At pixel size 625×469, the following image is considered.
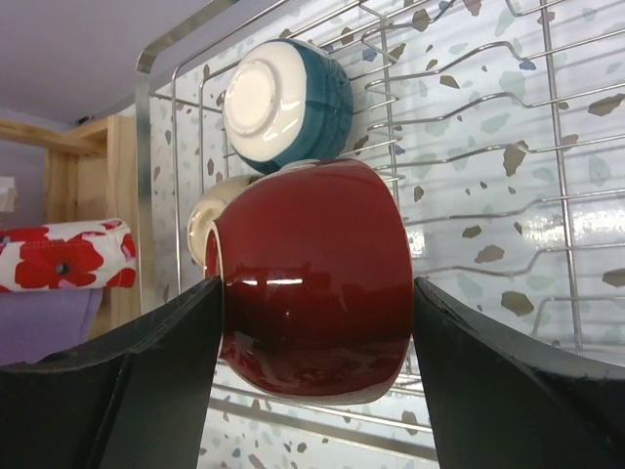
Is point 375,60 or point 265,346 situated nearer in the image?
point 265,346

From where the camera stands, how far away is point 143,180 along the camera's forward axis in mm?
348

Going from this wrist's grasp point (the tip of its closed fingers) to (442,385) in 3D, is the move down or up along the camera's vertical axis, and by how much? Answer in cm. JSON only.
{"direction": "down", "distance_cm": 2.3}

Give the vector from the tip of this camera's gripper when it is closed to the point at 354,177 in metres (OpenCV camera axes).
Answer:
(0.015, -0.043, 0.003)

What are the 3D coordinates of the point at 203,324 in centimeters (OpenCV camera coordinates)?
(-3.7, 2.6, 12.0)

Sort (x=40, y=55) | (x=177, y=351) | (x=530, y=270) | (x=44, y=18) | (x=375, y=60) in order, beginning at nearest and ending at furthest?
(x=177, y=351) → (x=530, y=270) → (x=375, y=60) → (x=44, y=18) → (x=40, y=55)

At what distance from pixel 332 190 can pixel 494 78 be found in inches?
8.05

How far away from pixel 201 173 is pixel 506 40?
0.346m

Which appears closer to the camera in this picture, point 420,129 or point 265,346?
point 265,346

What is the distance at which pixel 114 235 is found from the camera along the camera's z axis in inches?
13.07

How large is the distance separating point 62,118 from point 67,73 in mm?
172

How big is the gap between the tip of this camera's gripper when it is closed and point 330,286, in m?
0.018

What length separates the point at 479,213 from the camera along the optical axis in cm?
28.3

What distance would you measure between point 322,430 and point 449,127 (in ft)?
0.954

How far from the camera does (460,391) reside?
0.094 metres

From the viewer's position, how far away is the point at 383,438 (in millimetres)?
324

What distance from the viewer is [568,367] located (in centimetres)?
6.2

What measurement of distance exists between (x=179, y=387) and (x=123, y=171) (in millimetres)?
475

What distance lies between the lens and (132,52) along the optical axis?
492 millimetres

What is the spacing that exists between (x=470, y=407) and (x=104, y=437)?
76mm

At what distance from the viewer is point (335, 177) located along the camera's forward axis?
0.500 feet

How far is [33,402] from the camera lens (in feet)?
0.171

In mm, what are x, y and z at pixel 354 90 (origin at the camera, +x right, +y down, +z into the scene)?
(31, -136, 347)

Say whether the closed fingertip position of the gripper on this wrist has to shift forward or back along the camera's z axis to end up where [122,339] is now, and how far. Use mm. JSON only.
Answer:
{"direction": "back", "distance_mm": 63}

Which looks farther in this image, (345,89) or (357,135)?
(357,135)

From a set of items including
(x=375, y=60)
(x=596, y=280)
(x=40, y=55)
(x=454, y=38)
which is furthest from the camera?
(x=40, y=55)

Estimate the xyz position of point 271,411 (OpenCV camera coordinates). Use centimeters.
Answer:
(-5.0, 17.8, 39.7)
